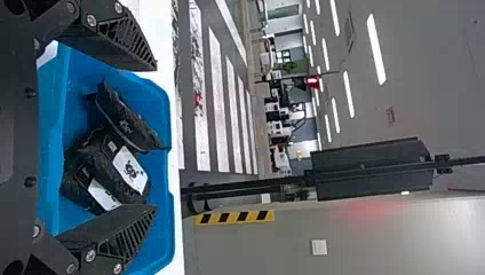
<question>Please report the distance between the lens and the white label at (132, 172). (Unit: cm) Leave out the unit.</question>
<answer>37.4</answer>
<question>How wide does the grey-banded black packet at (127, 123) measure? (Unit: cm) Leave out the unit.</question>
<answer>4.4</answer>
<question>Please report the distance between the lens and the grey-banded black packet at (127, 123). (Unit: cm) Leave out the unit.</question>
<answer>36.8</answer>
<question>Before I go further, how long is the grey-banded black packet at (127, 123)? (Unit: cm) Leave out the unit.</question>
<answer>11.7</answer>
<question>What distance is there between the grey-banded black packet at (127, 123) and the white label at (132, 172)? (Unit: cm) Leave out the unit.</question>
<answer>7.5</answer>
